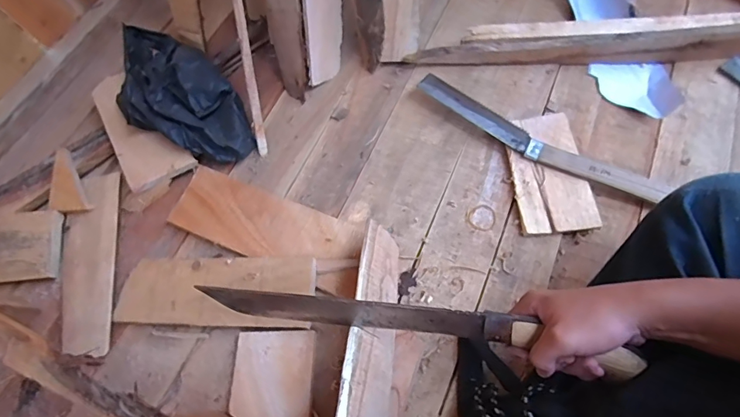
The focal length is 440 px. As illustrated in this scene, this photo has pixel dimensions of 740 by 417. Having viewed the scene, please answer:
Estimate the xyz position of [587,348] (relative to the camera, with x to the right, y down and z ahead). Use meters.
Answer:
(0.170, 0.109, 0.347)

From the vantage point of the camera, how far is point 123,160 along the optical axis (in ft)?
2.061

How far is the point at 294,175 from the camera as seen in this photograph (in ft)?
2.181

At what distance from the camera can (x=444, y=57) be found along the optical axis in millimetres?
705

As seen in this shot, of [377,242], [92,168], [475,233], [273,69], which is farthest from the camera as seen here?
[273,69]

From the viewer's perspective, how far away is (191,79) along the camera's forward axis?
63.2cm

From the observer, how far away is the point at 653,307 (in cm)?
33.7

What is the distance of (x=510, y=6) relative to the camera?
769mm

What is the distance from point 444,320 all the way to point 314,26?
1.557 ft

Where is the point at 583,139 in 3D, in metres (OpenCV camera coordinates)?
(0.309, -0.099, 0.642)

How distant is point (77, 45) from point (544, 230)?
82.0 cm

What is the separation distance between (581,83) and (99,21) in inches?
32.56

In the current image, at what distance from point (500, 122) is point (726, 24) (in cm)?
36.5

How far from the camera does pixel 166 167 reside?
627 millimetres

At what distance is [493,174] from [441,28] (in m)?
0.304

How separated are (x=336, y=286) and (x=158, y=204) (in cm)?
28.9

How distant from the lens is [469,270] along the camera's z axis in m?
0.569

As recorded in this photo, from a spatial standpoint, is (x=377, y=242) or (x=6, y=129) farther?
(x=6, y=129)

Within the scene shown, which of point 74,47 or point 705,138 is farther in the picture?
point 74,47

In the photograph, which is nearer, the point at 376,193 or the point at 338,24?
the point at 376,193

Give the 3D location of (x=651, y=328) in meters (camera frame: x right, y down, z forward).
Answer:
(0.221, 0.094, 0.349)

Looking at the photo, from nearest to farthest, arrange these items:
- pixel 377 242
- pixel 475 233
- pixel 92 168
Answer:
pixel 377 242 → pixel 475 233 → pixel 92 168

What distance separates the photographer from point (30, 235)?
59.1 centimetres
